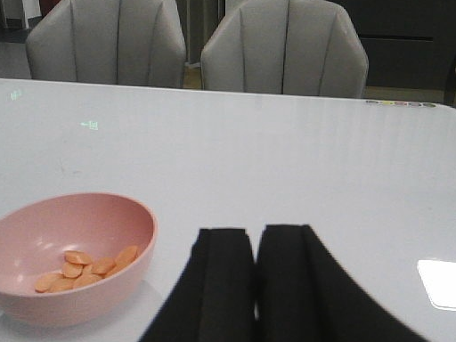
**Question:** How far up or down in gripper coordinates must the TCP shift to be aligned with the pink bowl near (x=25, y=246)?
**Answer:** down 133 mm

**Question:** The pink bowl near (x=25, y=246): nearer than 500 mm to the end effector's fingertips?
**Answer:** yes

